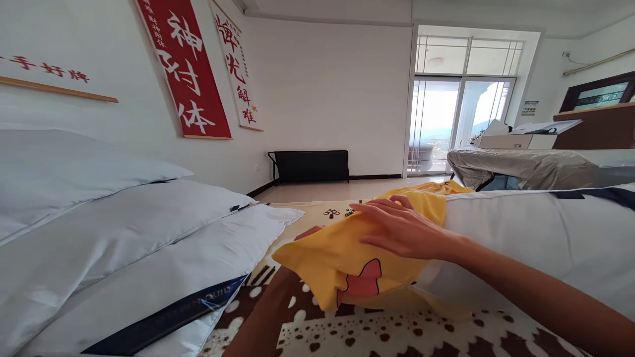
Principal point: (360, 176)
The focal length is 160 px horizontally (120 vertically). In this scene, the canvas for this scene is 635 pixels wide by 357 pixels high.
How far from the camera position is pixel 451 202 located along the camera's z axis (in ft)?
1.034

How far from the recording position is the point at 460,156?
4.934 feet

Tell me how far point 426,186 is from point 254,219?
0.832m

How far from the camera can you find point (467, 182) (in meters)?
1.832

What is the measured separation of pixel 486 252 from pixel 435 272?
129 millimetres

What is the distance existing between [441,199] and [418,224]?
0.503 feet

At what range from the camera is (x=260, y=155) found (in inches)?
82.25

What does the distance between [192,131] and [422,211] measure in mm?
1745

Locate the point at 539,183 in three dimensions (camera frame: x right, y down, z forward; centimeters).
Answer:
(106.9, 5.2, 95.0)

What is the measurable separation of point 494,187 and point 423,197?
2.301 meters

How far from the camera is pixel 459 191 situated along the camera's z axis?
0.855 m

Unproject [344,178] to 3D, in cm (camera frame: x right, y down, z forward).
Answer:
(-25.1, 2.3, 253.1)

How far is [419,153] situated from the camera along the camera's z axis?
3.101 metres

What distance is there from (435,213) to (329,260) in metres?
0.207

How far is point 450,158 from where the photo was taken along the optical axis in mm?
1679

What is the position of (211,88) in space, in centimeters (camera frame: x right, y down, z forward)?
(-124.5, -98.4, 132.9)

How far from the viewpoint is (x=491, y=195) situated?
32.2 centimetres

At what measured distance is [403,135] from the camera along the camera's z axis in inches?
102.51
